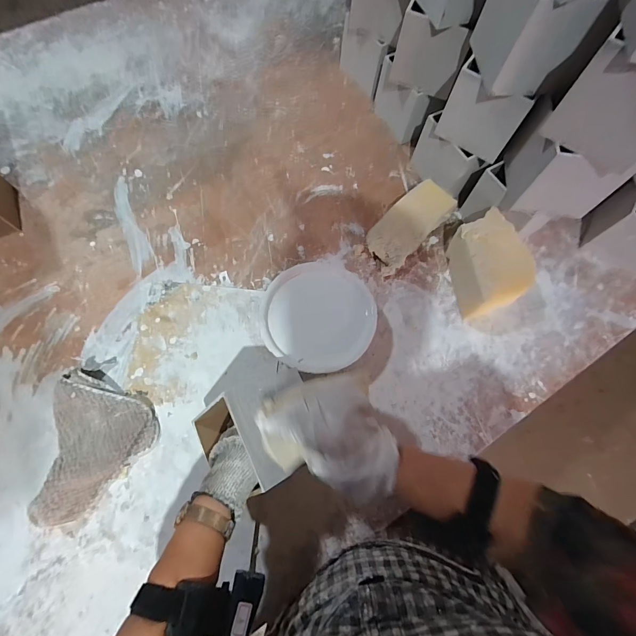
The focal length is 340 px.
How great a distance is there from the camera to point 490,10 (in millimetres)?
444

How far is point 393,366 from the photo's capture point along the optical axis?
0.54 meters

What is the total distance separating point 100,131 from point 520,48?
0.73 m

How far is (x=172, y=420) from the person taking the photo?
49.5cm

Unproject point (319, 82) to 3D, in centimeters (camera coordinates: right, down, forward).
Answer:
(0.4, -52.6, 75.2)

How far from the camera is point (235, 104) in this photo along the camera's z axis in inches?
27.92

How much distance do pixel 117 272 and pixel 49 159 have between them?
29.2cm

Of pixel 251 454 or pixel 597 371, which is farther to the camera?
pixel 597 371

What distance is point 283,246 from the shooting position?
0.61m

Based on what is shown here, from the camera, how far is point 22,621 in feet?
1.35

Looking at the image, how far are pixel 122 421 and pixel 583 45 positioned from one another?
76.2 centimetres

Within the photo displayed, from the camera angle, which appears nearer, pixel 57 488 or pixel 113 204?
pixel 57 488

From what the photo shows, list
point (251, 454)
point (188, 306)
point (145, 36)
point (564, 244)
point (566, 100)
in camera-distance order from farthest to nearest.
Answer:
point (145, 36) > point (564, 244) > point (188, 306) > point (566, 100) > point (251, 454)

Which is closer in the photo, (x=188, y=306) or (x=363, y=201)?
(x=188, y=306)

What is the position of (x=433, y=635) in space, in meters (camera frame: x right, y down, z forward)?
(0.072, 0.198, 0.209)

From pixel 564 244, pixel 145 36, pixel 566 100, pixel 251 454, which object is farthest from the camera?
pixel 145 36

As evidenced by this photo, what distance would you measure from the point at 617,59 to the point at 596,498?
2.759ft

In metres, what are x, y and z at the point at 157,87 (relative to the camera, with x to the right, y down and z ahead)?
(-0.340, -0.489, 0.714)

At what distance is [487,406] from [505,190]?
0.34 metres

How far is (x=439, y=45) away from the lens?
536mm

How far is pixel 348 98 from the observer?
73.8 cm

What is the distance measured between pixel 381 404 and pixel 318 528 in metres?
0.19

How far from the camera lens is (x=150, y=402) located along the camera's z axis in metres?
0.50
